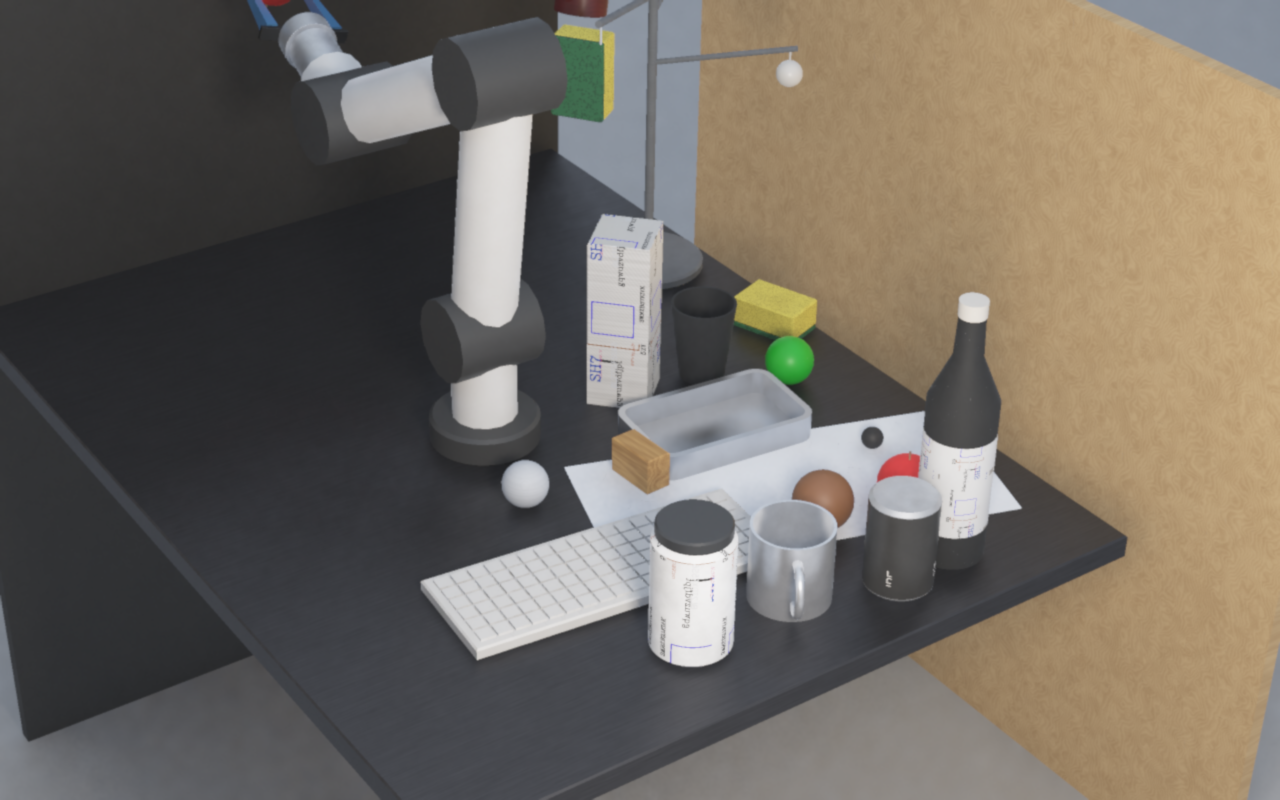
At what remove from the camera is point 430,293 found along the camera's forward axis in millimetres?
2878

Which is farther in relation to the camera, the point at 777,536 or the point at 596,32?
the point at 596,32

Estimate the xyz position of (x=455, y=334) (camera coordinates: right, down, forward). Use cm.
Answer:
(-19.7, -7.0, 246.6)

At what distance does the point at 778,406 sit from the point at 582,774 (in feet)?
2.184

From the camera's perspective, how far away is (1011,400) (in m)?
2.986

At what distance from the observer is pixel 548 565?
2367 millimetres

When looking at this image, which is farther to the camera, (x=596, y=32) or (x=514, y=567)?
(x=596, y=32)

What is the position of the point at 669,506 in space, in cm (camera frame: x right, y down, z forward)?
(2.9, 10.3, 223.0)

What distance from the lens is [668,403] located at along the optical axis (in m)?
2.628

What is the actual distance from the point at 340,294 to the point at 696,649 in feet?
2.786

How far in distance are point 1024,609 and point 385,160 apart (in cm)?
104.4

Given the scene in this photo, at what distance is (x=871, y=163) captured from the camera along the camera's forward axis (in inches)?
121.35

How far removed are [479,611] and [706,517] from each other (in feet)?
0.850

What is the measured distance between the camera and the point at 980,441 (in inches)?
91.42

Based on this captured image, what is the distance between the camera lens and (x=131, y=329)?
9.157ft

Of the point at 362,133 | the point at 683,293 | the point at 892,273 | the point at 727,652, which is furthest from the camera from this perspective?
the point at 892,273

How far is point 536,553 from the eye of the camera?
7.829ft

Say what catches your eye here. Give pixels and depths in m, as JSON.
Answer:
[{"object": "sponge", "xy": [587, 73], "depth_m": 2.630}, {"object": "ball", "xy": [872, 437], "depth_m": 2.576}]
